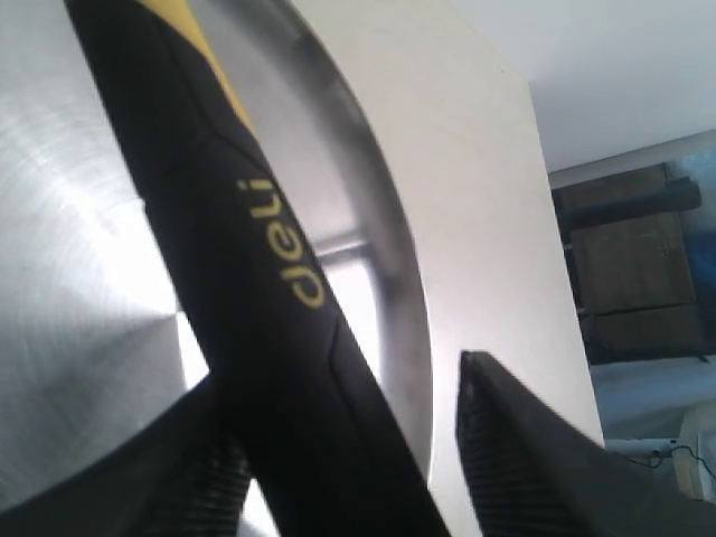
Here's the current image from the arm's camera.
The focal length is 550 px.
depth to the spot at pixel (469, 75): 456 mm
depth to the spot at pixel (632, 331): 3341 mm
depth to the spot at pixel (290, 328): 82 mm
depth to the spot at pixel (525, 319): 449 mm
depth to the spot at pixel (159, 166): 85 mm
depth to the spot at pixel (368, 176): 243 mm
